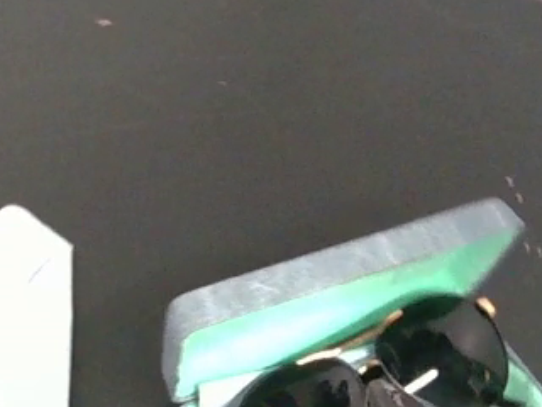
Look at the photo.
Range to the point at 234,340? 0.259 meters
Please compare the point at 287,89 and the point at 354,287 and say which is nearer to the camera. the point at 354,287
I'm trying to figure out if the point at 488,121 or the point at 300,238 is closer to the camera. Which? the point at 300,238
